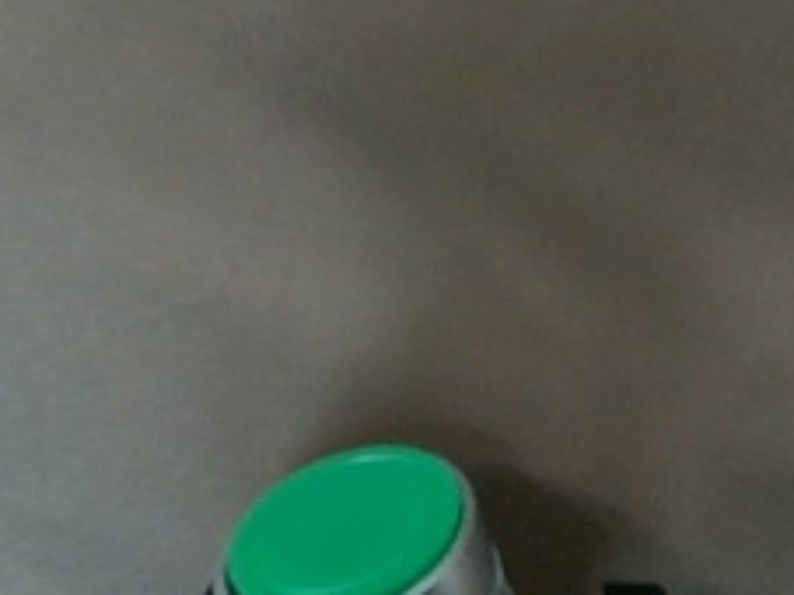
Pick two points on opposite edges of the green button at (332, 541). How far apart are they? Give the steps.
Actual size ≈ 2.5 cm
Endpoints: (233, 591), (455, 480)
Apparent size = √((455 − 233)² + (591 − 480)²) = 248 px
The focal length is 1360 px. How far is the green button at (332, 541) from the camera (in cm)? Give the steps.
Depth = focal length × actual size / apparent size = 1360 × 2.5 / 248 = 13.7 cm
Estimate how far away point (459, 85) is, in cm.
14.6
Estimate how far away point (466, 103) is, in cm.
14.7
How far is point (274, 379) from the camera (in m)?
0.162
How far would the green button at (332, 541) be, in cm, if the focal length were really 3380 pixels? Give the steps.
Depth = focal length × actual size / apparent size = 3380 × 2.5 / 248 = 34.1 cm
